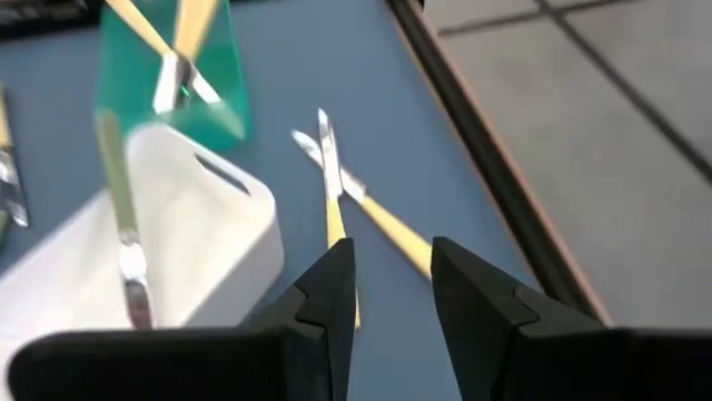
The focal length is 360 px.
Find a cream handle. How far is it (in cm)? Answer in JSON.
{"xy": [194, 27], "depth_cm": 37.2}
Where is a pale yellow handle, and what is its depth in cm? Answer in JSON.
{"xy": [416, 248], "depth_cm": 28.9}
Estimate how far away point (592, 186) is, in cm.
134.3
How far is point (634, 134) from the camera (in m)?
1.466
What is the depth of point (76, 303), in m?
0.282
